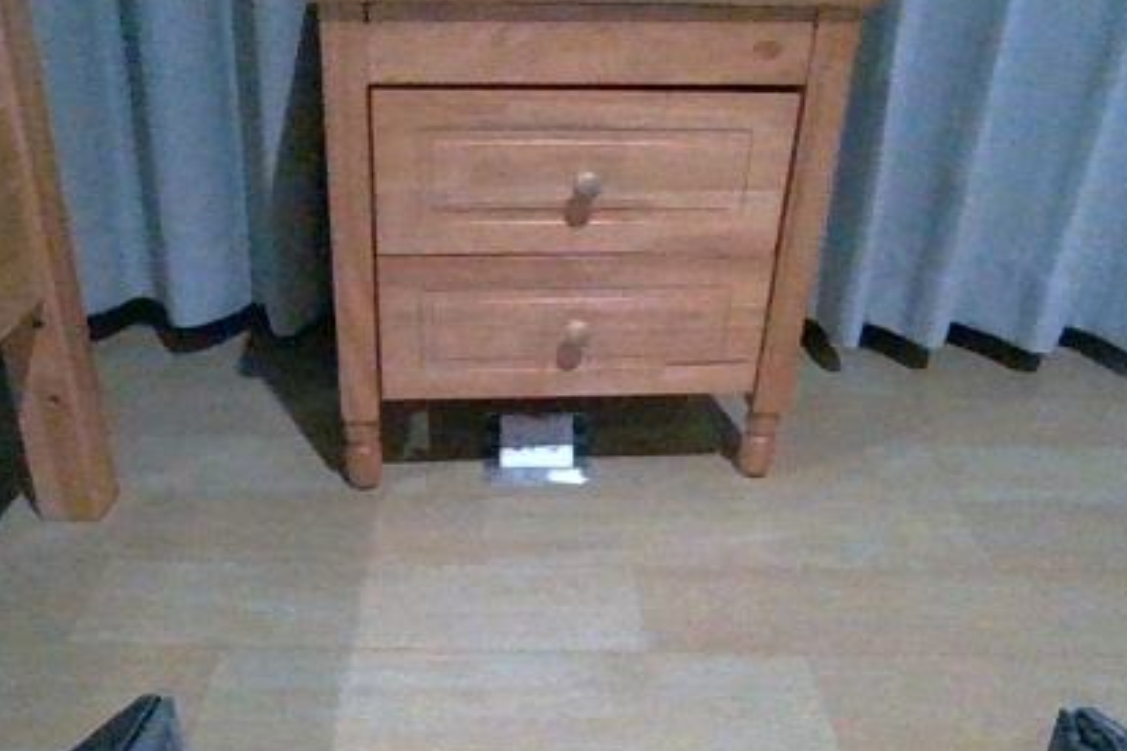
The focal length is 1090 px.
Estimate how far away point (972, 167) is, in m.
1.219
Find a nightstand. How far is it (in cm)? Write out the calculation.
Pixel: (582, 137)
Edges: (331, 211), (827, 194)
Apparent size = √((827 − 331)² + (211 − 194)²) = 496 px
Physical size ≈ 44.8 cm
Depth = focal length × physical size ÷ apparent size = 1090 × 44.8 ÷ 496 = 98.5 cm
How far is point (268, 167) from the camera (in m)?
1.218
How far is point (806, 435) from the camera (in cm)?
126.6
